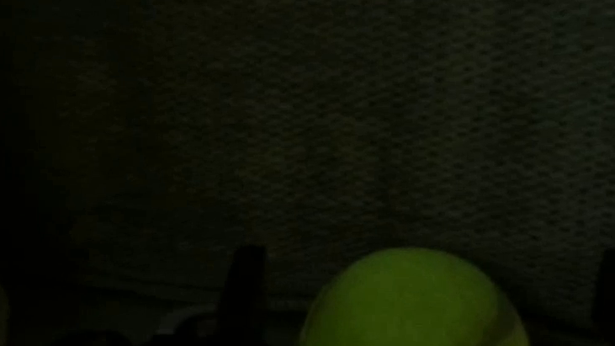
- pixel (x=212, y=167) depth (from camera): 8 in
- distance from camera to pixel (x=410, y=167): 7 in
- pixel (x=210, y=83) to pixel (x=114, y=268) straight line: 3 in
- closest between pixel (x=284, y=196) and pixel (x=114, y=268): Pixel (x=284, y=196)
- depth reading for pixel (x=103, y=173): 8 in
- estimated depth of pixel (x=424, y=296): 6 in
